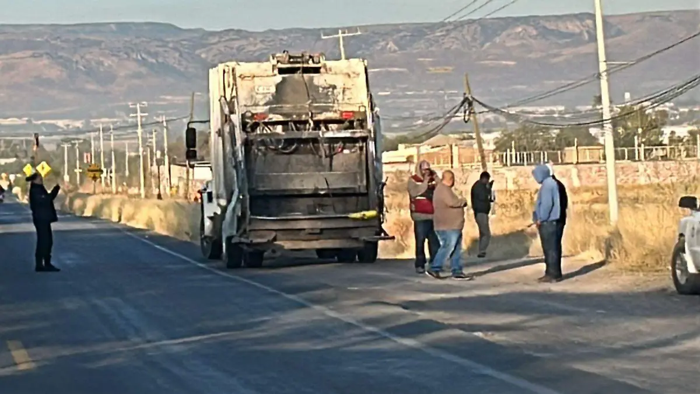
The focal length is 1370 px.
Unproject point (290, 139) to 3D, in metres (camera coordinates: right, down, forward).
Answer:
(-1.04, -1.00, 24.00)

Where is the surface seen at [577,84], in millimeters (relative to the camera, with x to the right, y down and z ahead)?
(9034, -4465, 54156)

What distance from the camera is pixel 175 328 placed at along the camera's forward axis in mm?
15328

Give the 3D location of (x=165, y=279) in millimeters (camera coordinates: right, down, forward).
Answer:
(-3066, 1380, 22750)

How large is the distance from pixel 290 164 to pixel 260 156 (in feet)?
1.78

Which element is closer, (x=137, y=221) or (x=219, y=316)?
(x=219, y=316)

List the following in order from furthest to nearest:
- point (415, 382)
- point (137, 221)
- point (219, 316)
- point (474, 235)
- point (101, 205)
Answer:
point (101, 205), point (137, 221), point (474, 235), point (219, 316), point (415, 382)

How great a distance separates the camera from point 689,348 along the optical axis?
12.8m

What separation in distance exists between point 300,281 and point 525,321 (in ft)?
22.0

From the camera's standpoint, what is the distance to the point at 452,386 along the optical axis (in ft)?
35.5

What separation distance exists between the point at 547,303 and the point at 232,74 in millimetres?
9276

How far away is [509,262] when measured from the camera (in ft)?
82.0

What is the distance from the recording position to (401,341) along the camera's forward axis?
1367 cm

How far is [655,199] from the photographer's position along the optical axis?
43969 millimetres

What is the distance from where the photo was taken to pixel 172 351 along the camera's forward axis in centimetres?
1346

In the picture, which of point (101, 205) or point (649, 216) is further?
point (101, 205)

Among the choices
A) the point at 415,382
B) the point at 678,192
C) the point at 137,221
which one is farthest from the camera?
the point at 137,221

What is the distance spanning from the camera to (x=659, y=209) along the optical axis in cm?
2806

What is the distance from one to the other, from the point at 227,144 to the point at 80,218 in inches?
1852

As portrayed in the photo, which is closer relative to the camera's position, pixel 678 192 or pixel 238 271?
pixel 238 271

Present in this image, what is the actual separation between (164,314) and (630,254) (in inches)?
372

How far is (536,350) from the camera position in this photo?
12789 mm

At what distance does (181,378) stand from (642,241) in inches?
548
